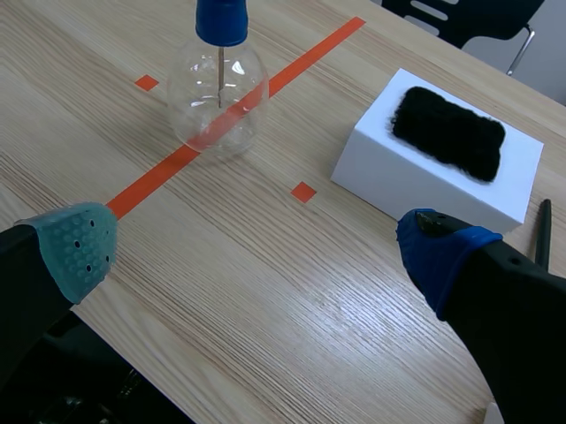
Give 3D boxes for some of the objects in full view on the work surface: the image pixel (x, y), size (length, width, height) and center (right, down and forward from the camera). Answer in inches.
- white box: [379, 168]; [6.0, 4.3, 3.3]; [5.7, -1.8, 13.1] in

